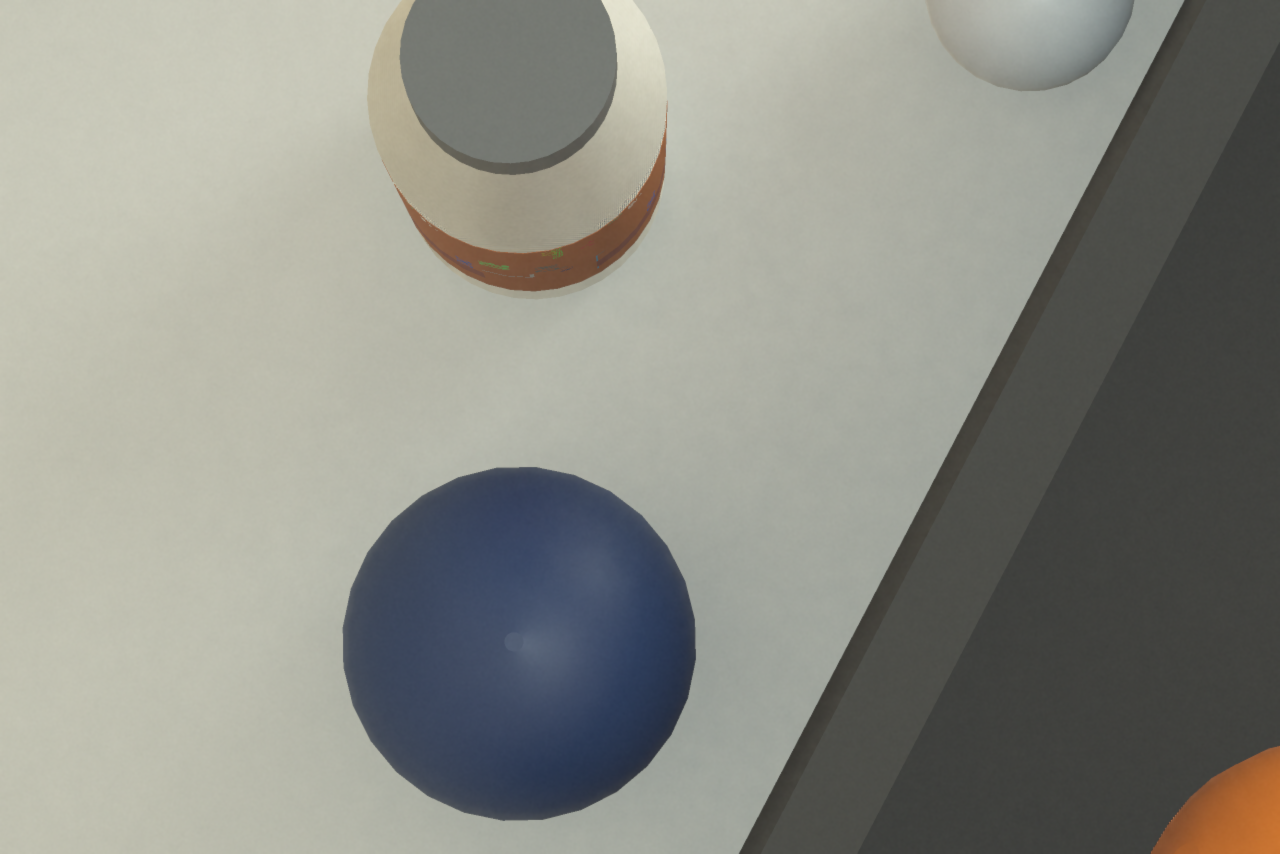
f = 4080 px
Input: how far away is the bottle near [523, 136] from the camera in this shot
Output: 22.1 inches
Input: How far does the spot at [378, 13] lie from the point of view of this shot?
Output: 27.1 inches
Input: The spot at [471, 25] — depth?
Output: 22.2 inches
Input: How far does the camera sit from the ball near [519, 643]?
Output: 24.6 inches
Input: Depth of the spot at [425, 740] from the viewer?
Output: 24.9 inches
Input: How far away does the spot at [435, 167] sit from the point where this was shot?
Output: 23.1 inches
Input: Using depth, how far is the bottle near [523, 136] from the spot at [425, 740]?
Output: 4.5 inches
